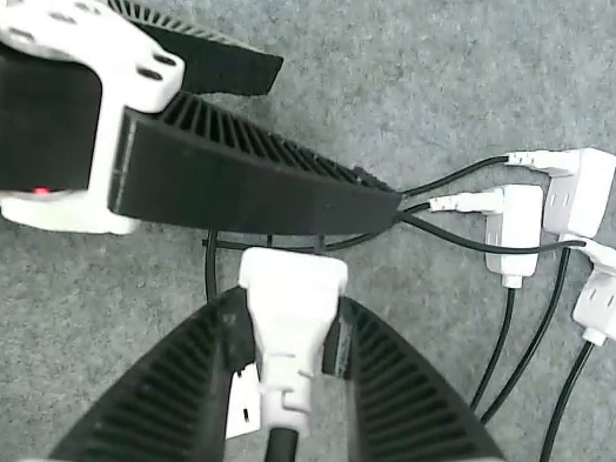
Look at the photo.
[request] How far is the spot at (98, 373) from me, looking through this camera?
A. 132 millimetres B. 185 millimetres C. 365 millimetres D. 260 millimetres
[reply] D. 260 millimetres
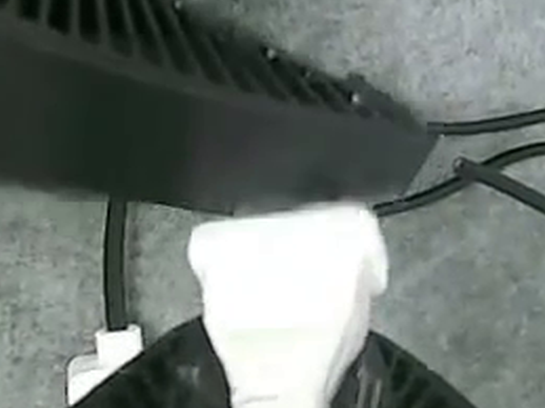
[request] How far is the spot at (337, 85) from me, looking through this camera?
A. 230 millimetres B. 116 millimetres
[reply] B. 116 millimetres
